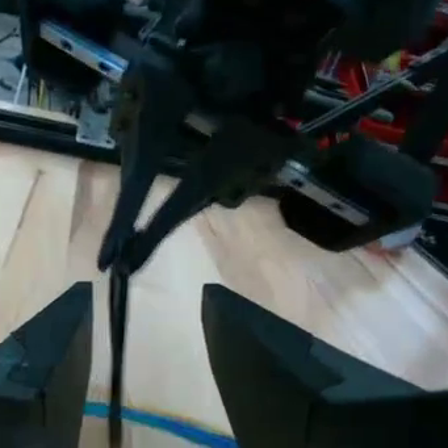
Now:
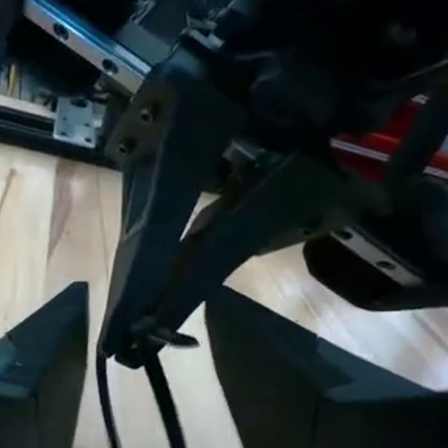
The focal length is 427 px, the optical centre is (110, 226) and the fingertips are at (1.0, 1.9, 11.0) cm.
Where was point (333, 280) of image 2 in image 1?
[308, 229]
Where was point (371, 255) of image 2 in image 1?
[324, 199]
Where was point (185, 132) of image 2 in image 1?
[154, 110]
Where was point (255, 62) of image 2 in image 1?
[203, 52]
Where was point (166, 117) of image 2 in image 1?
[139, 97]
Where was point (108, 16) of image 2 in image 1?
[97, 29]
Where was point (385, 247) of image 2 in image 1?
[333, 191]
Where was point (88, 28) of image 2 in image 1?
[85, 40]
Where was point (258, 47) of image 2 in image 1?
[206, 42]
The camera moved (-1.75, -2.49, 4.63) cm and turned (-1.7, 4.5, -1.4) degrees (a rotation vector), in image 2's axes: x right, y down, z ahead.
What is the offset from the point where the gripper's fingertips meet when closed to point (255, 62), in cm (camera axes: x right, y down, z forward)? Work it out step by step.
In image 1: (203, 52)
Lens distortion: small
Corrected for the turn = (203, 52) rotated by (1.7, -4.5, 1.4) degrees = (174, 42)
Shift in x = 174 − 255 = -81 px
Pixels from centre = 174 − 110 = 64 px
Depth = (focal length × move right − pixels from centre × move ahead) / shift = (427 × (-1.75) − 64 × 4.63) / (-81) = (-747.25 − 296.32) / (-81) = -1043.57 / (-81) = 12.9 cm
Right of the camera = (x − centre x) × depth / focal length = (255 − 110) × 12.9 / 427 = 4.4 cm
Down from the camera = (y − centre y) × depth / focal length = (62 − 226) × 12.9 / 427 = -5.0 cm
Offset = (right, down, depth) − fingertips = (4.4, -5.0, 12.9) − (1.0, 1.9, 11.0) = (3.4, -6.9, 1.9) cm
Is that point where the fingertips would close? no
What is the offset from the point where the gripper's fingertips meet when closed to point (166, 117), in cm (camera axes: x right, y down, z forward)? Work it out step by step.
In image 1: (139, 97)
Lens distortion: small
Corrected for the turn = (139, 97) rotated by (1.7, -4.5, 1.4) degrees = (109, 84)
Shift in x = 109 − 166 = -57 px
Pixels from centre = 109 − 110 = -1 px
Depth = (focal length × move right − pixels from centre × move ahead) / shift = (427 × (-1.75) − (-1) × 4.63) / (-57) = (-747.25 − (-4.63)) / (-57) = -742.62 / (-57) = 13.0 cm
Right of the camera = (x − centre x) × depth / focal length = (166 − 110) × 13.0 / 427 = 1.7 cm
Down from the camera = (y − centre y) × depth / focal length = (117 − 226) × 13.0 / 427 = -3.3 cm
Offset = (right, down, depth) − fingertips = (1.7, -3.3, 13.0) − (1.0, 1.9, 11.0) = (0.7, -5.2, 2.0) cm
Is that point where the fingertips would close? no
